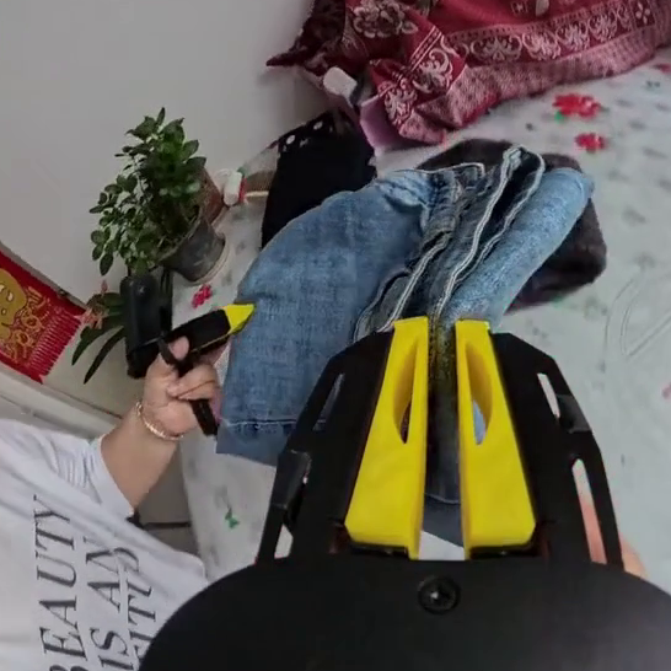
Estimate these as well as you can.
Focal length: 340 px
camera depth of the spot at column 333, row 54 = 106 centimetres
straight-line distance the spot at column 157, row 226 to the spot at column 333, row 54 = 88 centimetres
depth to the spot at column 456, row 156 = 66 centimetres
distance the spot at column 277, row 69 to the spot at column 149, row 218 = 80 centimetres
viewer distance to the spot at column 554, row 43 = 72 centimetres
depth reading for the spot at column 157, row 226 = 113 centimetres
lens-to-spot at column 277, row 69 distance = 122 centimetres
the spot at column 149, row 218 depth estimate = 109 centimetres
